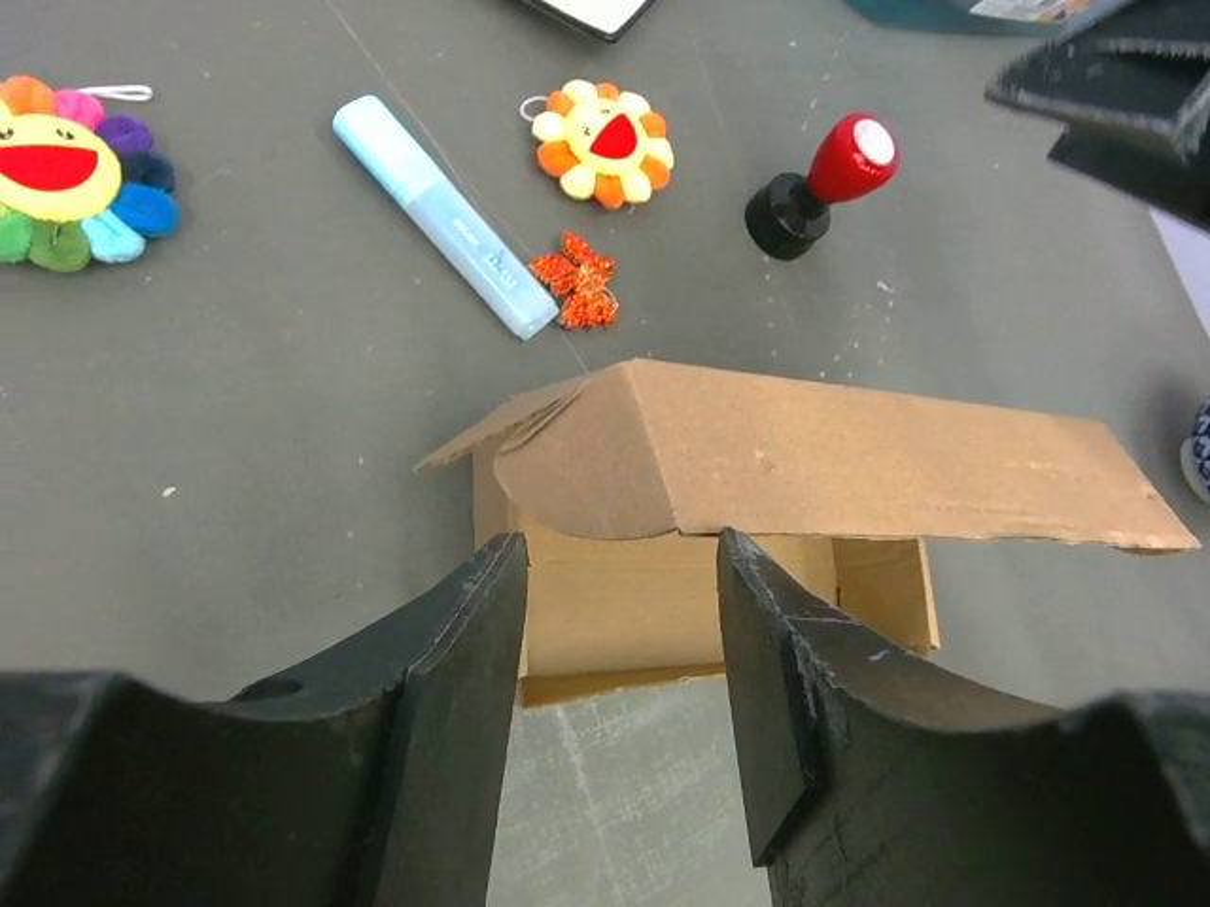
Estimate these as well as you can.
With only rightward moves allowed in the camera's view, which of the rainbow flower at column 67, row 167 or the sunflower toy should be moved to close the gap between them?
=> the rainbow flower
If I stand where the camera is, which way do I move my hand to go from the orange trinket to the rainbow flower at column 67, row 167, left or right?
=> left
